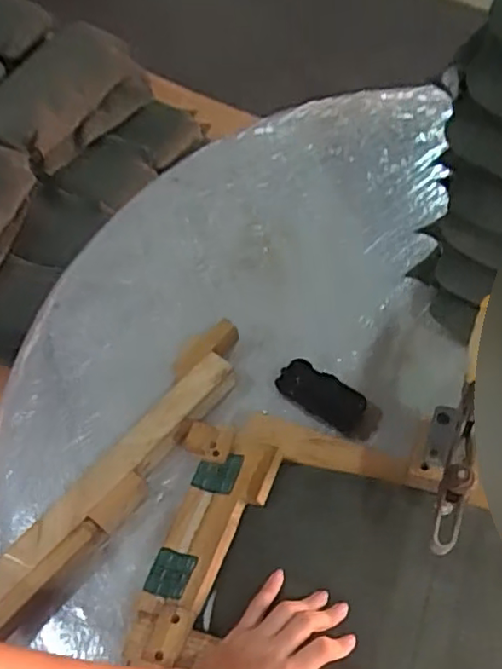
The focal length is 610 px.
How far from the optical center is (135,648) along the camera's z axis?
1.773ft

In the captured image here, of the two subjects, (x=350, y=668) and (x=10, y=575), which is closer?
(x=350, y=668)

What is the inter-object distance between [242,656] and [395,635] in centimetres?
14.9

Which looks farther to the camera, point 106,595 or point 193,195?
point 193,195

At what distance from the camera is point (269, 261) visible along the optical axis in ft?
2.959

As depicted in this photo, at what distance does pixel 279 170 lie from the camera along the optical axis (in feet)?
3.245

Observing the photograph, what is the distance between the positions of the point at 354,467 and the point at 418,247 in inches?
14.08

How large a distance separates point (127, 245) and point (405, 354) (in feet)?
1.427

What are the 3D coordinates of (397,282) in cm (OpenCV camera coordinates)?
(19.2, -5.8, 82.5)

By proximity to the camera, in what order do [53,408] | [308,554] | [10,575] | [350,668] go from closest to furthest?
[350,668]
[308,554]
[10,575]
[53,408]

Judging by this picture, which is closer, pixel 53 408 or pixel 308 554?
pixel 308 554

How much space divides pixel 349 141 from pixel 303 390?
41.4 centimetres

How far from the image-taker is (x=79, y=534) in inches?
25.82

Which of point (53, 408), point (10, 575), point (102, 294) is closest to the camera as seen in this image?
point (10, 575)

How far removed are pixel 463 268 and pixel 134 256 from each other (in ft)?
1.527

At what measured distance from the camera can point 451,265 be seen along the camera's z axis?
74.8 cm

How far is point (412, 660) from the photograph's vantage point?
504mm

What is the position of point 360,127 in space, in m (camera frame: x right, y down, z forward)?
(0.165, -0.278, 0.995)

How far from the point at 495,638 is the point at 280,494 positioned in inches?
10.07

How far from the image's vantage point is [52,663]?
0.430 metres

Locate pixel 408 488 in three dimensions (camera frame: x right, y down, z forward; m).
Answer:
(0.159, 0.153, 0.586)

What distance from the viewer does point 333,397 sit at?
2.415ft

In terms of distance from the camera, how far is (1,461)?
785 mm
